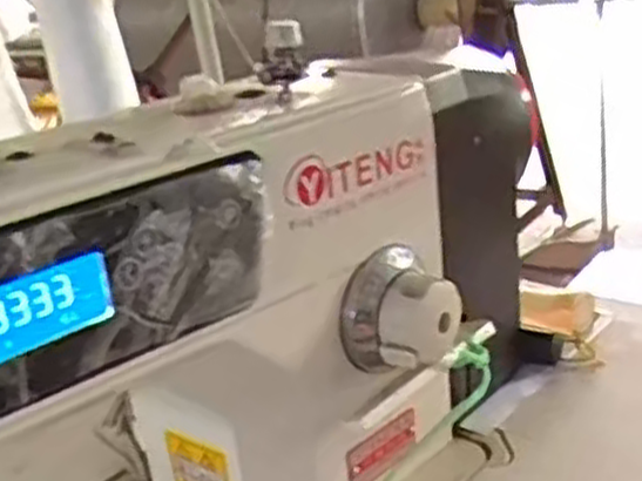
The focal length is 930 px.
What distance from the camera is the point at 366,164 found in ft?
1.429

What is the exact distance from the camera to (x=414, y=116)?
45.7cm

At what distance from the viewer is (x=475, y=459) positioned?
0.510 meters

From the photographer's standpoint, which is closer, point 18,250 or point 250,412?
point 18,250

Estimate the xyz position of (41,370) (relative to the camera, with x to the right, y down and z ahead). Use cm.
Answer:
(-9.7, 4.6, 33.3)

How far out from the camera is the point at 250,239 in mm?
386

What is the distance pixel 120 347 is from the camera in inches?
13.86

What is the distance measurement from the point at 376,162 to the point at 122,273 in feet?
0.467

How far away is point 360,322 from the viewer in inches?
17.54

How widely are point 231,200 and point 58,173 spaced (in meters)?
0.066

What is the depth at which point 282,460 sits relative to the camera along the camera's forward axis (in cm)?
43.5

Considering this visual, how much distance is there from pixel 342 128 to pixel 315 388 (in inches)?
4.86

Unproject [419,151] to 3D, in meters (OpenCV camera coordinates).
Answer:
(0.049, -0.044, 0.459)

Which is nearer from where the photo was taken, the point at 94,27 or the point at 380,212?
the point at 380,212

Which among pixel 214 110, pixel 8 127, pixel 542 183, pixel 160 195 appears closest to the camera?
pixel 160 195

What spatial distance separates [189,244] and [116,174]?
1.53 inches

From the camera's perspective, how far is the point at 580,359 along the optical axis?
569 mm

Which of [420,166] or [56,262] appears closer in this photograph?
[56,262]

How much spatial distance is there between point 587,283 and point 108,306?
1.438m

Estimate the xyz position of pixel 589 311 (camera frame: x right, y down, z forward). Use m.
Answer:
(0.177, 0.047, 0.604)

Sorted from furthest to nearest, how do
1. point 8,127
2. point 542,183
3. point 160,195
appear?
1. point 542,183
2. point 8,127
3. point 160,195

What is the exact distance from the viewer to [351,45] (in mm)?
2072
